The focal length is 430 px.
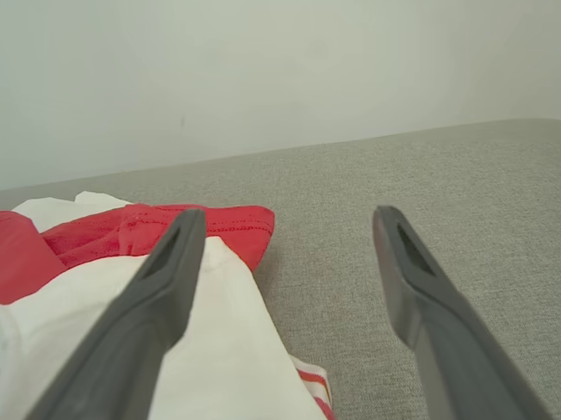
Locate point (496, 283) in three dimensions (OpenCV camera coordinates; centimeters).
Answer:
(13.1, 4.4, 24.4)

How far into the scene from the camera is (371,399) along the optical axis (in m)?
0.20

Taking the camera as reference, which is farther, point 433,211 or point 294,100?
point 294,100

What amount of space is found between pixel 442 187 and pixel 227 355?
0.23 metres

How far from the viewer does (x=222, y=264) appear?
225 millimetres

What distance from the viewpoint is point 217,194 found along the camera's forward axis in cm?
39.1

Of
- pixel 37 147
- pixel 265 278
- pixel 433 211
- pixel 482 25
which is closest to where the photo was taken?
pixel 265 278

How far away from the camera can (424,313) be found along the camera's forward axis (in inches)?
3.10

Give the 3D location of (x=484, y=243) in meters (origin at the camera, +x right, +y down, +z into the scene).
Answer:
(0.138, 0.023, 0.274)

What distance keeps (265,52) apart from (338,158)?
0.26m

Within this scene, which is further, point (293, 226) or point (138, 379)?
point (293, 226)

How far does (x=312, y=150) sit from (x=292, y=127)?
0.653 feet

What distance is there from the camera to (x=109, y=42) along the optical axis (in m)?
0.60

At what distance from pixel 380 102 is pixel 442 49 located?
115 millimetres

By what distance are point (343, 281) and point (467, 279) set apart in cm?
7.6

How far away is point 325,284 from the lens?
10.41 inches

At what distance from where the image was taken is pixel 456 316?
0.08 m

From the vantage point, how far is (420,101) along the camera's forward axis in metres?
0.63

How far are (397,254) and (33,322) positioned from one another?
0.543 ft

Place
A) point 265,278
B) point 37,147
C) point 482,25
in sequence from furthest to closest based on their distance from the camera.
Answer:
point 37,147 > point 482,25 > point 265,278

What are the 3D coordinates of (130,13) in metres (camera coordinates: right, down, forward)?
(-0.205, -0.272, 0.586)

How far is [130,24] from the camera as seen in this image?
1.942 feet

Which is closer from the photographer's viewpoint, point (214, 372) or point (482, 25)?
point (214, 372)
